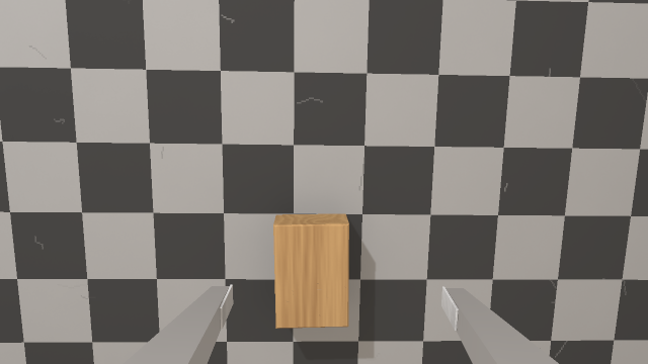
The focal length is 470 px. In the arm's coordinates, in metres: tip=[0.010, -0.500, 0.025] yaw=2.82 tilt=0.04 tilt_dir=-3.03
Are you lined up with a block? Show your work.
Block: at (311, 270)
Going straight down, the gripper lands at: (331, 253)
Offset right in the picture ≈ -0.008 m
Offset up in the picture ≈ -0.008 m
Picture right, in the arm's axes = (cos(yaw), sin(yaw)) = (cos(2.82), sin(2.82)) = (-0.949, 0.316)
Picture up, in the arm's axes = (-sin(yaw), cos(yaw)) = (-0.316, -0.949)
Move = offset right × picture right + offset up × picture up = -0.008 × (-0.949, 0.316) + (-0.008) × (-0.316, -0.949) = (0.010, 0.005) m
New position = tip + move = (0.010, -0.500) + (0.010, 0.005) = (0.020, -0.495) m
Length of the move = √(0.010² + 0.005²) = 0.011 m
Lined up (within 0.02 m)? 0.011 < 0.02, so yes
